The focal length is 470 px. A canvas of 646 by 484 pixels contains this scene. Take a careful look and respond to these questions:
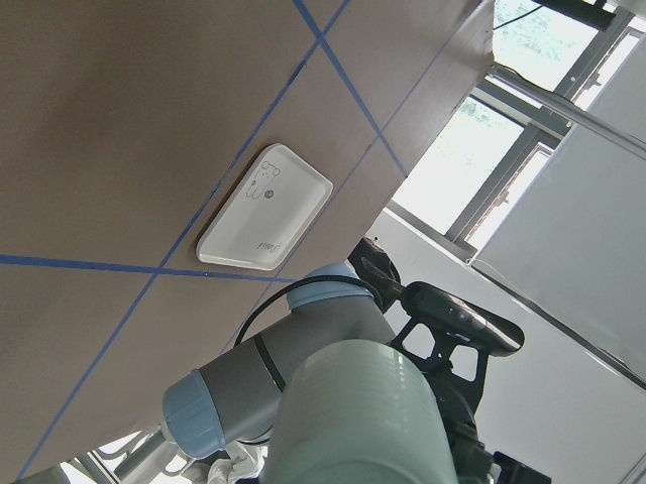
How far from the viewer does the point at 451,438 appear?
1.040 ft

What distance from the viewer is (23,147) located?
0.407 meters

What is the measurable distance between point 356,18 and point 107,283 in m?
0.507

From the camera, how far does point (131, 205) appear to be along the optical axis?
1.827 ft

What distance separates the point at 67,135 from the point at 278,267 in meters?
0.640

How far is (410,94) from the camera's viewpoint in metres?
1.007

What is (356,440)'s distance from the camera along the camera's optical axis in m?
0.171

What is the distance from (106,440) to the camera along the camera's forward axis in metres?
0.907

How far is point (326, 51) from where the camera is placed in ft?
2.201

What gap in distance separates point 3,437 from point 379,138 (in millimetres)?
844

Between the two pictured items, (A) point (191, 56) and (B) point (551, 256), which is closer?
(A) point (191, 56)

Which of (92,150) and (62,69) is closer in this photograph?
(62,69)

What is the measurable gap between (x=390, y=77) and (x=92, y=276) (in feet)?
2.027

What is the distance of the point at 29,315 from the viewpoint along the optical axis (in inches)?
21.21

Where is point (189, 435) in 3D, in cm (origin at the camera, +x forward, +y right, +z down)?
(42.9, -12.3, 17.5)

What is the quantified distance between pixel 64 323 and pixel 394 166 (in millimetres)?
873

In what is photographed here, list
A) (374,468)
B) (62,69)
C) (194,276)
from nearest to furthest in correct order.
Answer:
(374,468) → (62,69) → (194,276)

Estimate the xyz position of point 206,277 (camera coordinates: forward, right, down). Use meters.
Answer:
(0.813, -0.202, 0.059)

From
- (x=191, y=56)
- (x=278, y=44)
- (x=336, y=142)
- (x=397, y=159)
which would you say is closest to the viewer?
(x=191, y=56)

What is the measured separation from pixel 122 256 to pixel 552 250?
7.336 feet

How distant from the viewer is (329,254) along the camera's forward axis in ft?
4.155

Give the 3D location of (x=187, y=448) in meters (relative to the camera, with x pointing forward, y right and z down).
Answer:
(0.431, -0.125, 0.188)

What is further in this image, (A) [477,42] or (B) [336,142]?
(A) [477,42]
